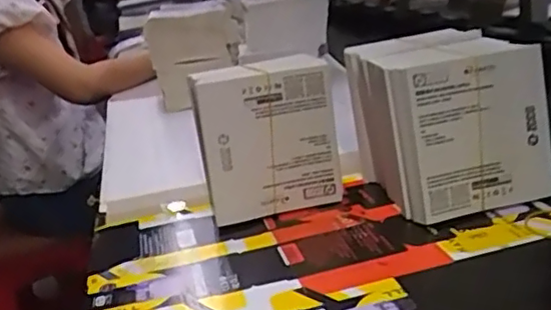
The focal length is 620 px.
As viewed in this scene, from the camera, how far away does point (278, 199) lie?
545 millimetres

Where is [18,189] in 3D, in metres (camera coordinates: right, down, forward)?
(-0.527, 0.071, 1.271)

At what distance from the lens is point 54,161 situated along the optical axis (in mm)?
1308

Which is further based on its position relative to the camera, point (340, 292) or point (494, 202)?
point (494, 202)

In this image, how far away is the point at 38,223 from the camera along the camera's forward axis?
1.353 m

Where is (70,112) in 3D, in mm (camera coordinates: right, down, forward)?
(-463, -96, 1401)

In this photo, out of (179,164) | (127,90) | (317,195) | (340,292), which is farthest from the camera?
(127,90)

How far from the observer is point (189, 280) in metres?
0.458

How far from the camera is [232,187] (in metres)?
0.534

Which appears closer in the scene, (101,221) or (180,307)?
(180,307)

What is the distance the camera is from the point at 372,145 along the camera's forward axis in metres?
0.654

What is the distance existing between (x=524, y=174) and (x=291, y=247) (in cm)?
19.0

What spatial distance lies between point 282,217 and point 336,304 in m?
0.146

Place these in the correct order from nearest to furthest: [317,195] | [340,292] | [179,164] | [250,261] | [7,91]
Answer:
[340,292], [250,261], [317,195], [179,164], [7,91]

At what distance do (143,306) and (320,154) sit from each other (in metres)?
0.203

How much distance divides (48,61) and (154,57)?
13.29 inches

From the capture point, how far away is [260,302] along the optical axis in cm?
41.9

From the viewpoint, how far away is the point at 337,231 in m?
0.505

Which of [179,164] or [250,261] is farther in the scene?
[179,164]

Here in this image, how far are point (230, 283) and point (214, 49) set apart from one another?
57.2 centimetres

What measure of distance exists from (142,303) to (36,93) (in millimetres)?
1044

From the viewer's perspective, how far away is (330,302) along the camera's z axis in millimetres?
403

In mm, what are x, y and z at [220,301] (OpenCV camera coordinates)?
(-37, 101, 426)
